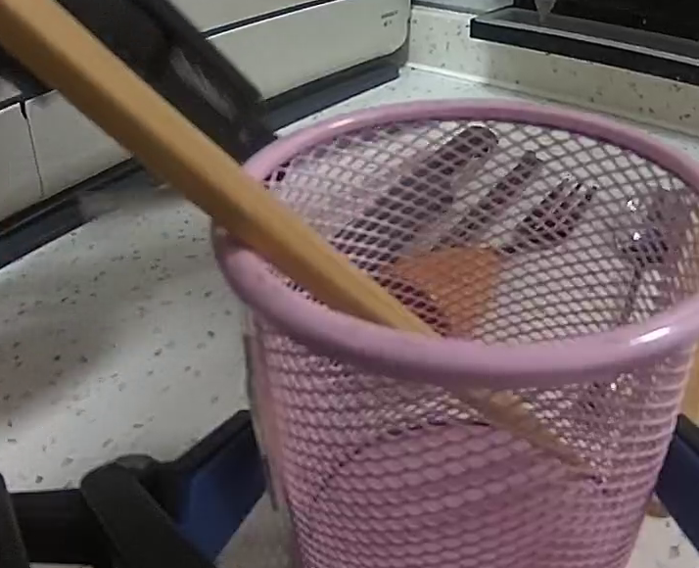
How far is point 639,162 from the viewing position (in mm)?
123

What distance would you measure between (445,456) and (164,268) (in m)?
0.210

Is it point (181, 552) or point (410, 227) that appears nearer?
point (181, 552)

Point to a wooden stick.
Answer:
[15,8]

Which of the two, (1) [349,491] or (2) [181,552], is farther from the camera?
(1) [349,491]

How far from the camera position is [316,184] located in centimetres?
12.9

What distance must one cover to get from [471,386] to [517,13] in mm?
361

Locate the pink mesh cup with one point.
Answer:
[484,379]

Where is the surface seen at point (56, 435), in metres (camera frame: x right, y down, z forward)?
(-0.090, 0.045, 0.207)

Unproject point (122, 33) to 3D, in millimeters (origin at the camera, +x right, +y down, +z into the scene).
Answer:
(-47, -49, 138)

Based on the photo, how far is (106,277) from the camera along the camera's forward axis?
0.277m

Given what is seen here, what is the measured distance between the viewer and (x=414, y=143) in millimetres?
136

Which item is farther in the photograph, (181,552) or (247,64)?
(247,64)

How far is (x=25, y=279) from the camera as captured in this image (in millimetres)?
279

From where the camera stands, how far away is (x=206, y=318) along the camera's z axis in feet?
0.828

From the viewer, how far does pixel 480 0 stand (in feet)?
1.435

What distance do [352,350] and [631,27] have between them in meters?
0.329

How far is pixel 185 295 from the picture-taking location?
265 mm

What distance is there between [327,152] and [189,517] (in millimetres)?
68
